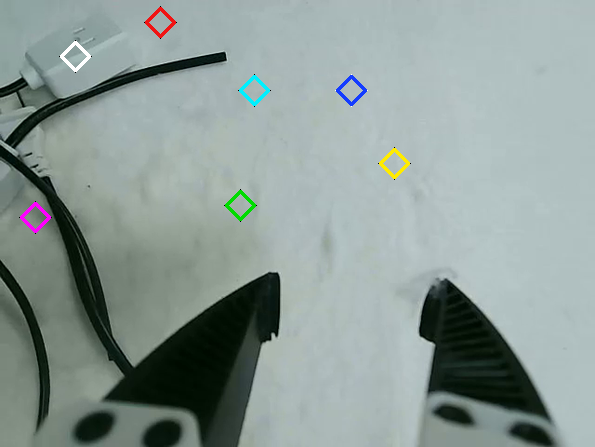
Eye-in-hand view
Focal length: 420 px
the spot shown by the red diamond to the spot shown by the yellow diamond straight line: 16.0 cm
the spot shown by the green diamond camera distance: 22.9 cm
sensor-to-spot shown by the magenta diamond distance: 21.8 cm
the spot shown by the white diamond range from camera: 21.9 cm
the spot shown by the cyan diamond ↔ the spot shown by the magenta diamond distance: 13.5 cm
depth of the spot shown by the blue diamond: 25.1 cm
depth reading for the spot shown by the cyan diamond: 24.5 cm
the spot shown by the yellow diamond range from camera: 24.2 cm
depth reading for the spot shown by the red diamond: 25.0 cm
